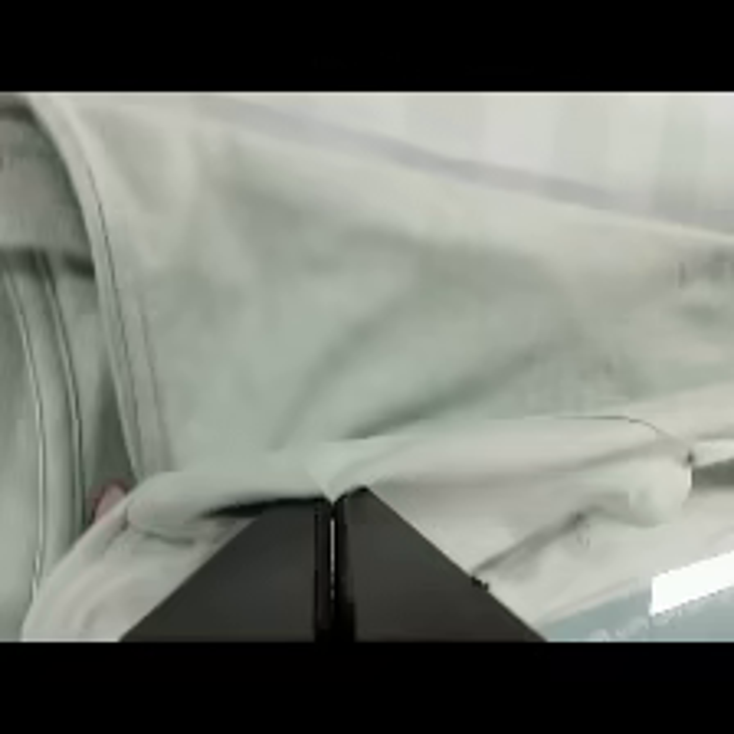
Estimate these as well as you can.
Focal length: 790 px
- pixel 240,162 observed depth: 23.3 centimeters.
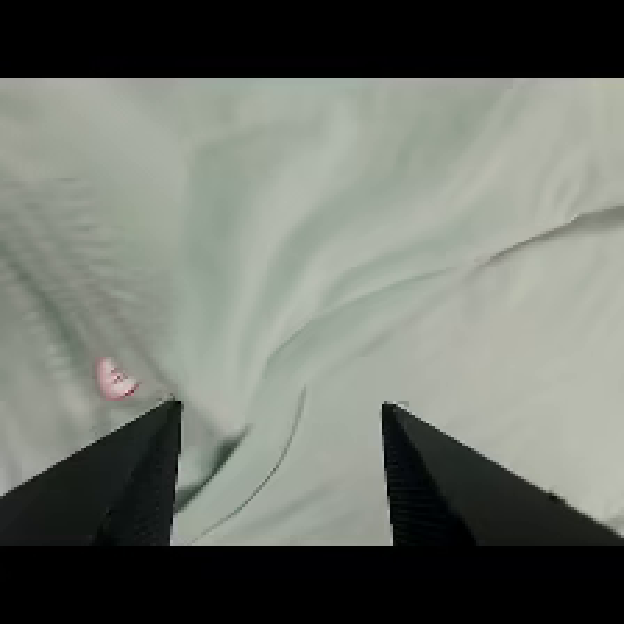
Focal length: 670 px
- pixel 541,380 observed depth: 32.2 centimeters.
